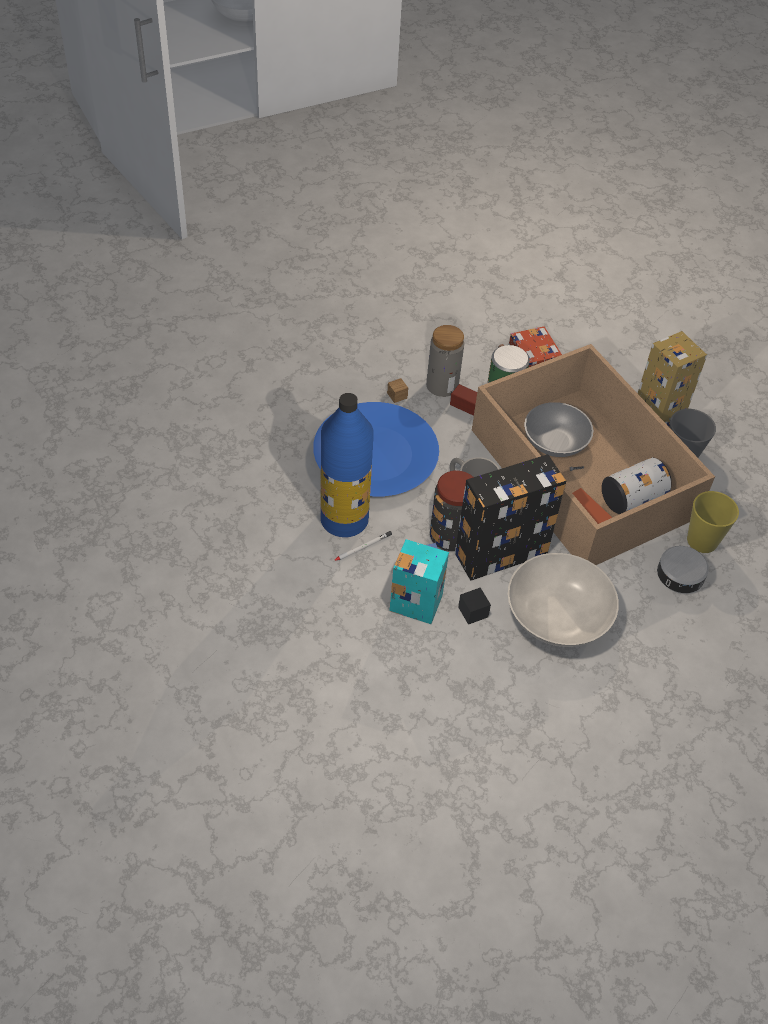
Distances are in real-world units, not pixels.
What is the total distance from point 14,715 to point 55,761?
0.110 meters

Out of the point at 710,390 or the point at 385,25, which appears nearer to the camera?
the point at 710,390

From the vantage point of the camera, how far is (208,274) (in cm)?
256.3

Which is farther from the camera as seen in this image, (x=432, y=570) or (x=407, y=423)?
(x=407, y=423)

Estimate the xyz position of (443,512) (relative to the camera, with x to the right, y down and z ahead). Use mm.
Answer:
(103, 1, 2046)

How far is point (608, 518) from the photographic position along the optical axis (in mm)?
2135

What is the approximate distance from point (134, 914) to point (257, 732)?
333mm

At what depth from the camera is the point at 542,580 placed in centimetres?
208.1

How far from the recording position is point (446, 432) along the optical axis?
230.7 cm

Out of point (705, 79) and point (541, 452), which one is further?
point (705, 79)

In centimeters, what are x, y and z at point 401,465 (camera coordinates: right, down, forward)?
(3.3, -8.8, 224.4)

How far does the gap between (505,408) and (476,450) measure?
0.338 feet

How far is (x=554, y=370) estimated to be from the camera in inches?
90.30

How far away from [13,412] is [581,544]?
110.9 cm

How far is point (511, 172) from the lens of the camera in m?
2.843

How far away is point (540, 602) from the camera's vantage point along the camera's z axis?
206.2cm

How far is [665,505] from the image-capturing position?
209.0 centimetres
